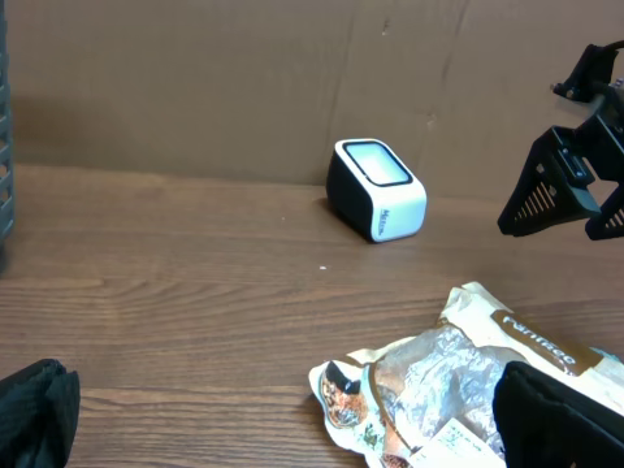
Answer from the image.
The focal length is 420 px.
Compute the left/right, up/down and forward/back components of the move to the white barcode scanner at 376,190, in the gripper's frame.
right 4.8 in, down 3.8 in, forward 15.6 in
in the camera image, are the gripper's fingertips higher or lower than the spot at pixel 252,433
higher
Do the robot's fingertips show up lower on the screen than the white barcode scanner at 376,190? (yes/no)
yes
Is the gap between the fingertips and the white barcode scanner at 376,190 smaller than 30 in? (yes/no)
yes
